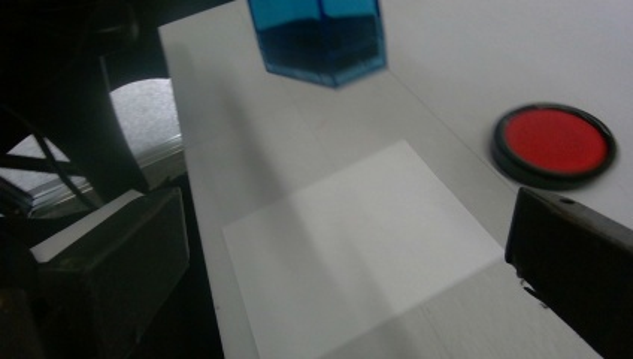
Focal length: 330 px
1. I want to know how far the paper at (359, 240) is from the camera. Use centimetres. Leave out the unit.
20.5
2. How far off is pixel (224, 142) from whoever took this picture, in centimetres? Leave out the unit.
28.0
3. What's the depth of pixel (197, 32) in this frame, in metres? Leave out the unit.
0.402
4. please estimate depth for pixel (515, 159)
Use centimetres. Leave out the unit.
20.4
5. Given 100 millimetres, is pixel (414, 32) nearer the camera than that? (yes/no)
no
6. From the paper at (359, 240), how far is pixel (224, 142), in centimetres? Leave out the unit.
14.8
